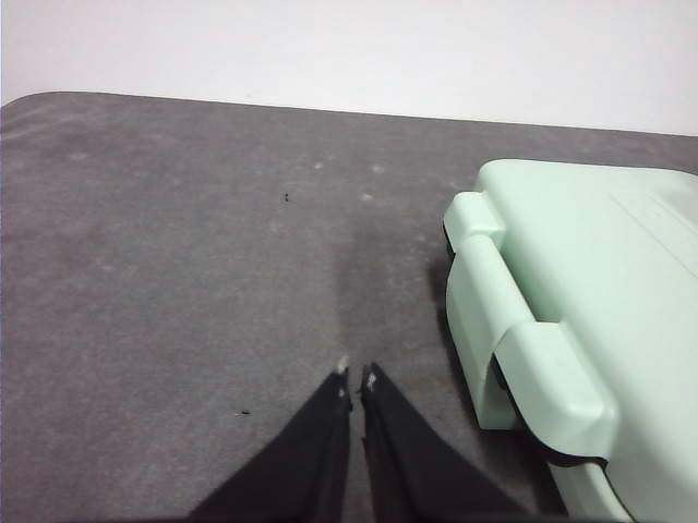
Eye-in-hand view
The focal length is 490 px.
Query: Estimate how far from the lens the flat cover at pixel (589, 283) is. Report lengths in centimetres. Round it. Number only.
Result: 22
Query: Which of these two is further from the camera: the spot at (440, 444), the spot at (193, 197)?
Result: spot at (193, 197)
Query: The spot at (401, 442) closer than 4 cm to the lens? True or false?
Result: False
